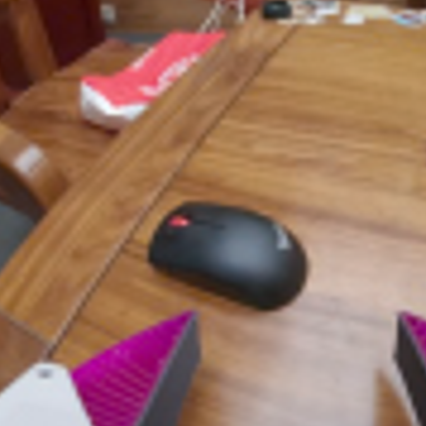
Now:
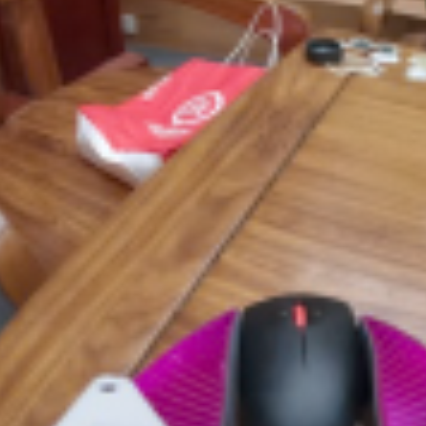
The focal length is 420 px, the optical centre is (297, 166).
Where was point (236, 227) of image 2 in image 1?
[212, 124]
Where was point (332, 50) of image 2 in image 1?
[282, 7]
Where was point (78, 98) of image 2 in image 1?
[75, 76]
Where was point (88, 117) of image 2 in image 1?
[90, 85]
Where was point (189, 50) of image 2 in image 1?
[164, 29]
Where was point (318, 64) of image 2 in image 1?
[271, 19]
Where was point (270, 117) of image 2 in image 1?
[234, 58]
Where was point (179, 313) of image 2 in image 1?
[177, 174]
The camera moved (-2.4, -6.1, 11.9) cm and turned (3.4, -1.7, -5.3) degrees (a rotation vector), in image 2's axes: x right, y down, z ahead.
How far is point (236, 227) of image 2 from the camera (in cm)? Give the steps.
Match in image 1: (212, 124)
Lens distortion: small
Without the rotation = (212, 124) rotated by (-3.4, 1.7, 5.3) degrees = (228, 142)
Shift in y = 142 − 227 = -85 px
Pixels from centre = 142 − 166 = -24 px
Depth = (focal length × move down − pixels from centre × move ahead) / shift = (420 × (-6.1) − (-24) × 11.9) / (-85) = (-2562 − (-285.6)) / (-85) = -2276.4 / (-85) = 26.8 cm
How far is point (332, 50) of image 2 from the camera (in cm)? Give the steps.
Match in image 1: (282, 7)
Lens distortion: too large to triangulate
Depth ≈ 45.8 cm
